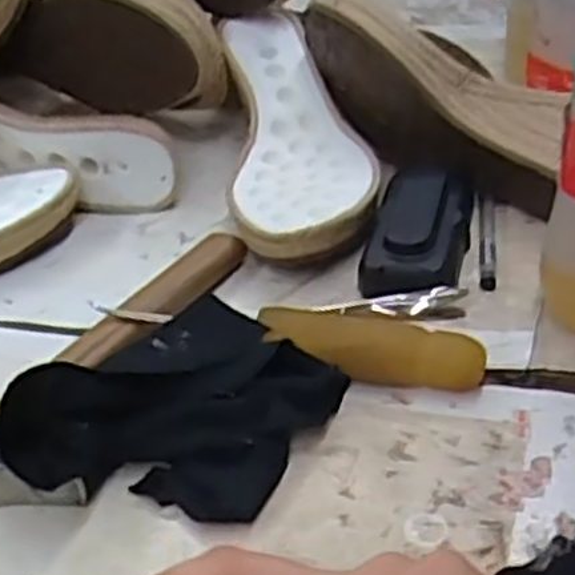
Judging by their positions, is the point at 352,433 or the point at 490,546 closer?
the point at 490,546

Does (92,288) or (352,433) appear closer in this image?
(352,433)

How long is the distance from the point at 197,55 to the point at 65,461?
0.970ft

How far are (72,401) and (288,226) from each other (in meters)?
0.161

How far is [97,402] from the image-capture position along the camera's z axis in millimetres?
372

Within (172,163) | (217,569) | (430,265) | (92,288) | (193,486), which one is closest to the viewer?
(217,569)

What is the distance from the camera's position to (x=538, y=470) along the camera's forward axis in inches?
14.20

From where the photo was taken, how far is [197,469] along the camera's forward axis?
369 millimetres

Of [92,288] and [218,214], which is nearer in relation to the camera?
[92,288]

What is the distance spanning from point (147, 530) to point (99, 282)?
0.188m

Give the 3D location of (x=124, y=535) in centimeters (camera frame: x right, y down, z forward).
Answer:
(-6.2, 9.5, 35.6)

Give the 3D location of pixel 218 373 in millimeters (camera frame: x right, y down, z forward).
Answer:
(-29, 37, 397)

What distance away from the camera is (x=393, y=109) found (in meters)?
0.544

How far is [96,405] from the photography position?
372 millimetres

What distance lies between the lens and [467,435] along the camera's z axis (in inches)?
15.04

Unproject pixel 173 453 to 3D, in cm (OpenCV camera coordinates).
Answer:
(-4.6, 6.7, 37.6)

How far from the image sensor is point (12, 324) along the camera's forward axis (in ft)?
1.625

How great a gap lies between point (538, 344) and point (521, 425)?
0.169 ft

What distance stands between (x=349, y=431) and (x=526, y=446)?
7.5 cm

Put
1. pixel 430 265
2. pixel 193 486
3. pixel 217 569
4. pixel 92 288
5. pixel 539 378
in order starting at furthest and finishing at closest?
1. pixel 92 288
2. pixel 430 265
3. pixel 539 378
4. pixel 193 486
5. pixel 217 569

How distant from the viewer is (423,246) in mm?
464

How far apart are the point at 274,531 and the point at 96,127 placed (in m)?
0.299

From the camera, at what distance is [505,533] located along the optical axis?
0.335m
